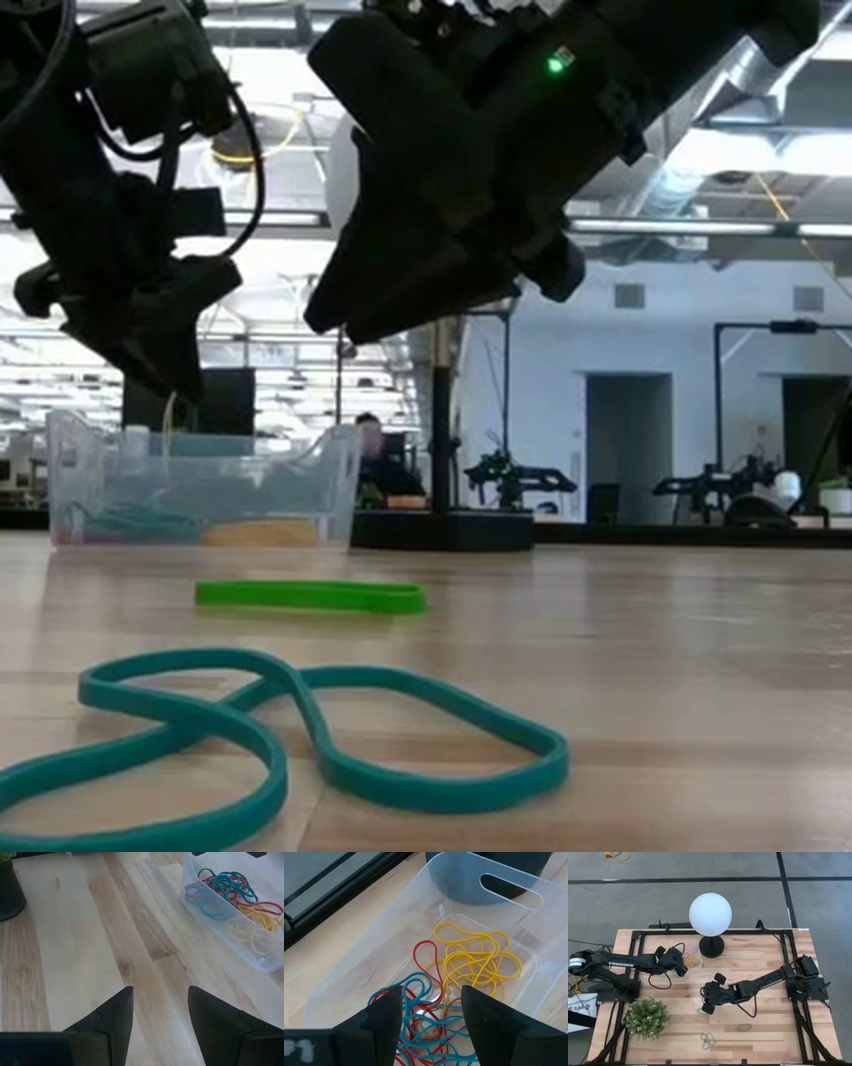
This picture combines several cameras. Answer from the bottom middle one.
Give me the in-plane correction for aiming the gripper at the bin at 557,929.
right 0.144m and up 0.017m
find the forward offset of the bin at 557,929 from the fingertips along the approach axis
about 0.111m
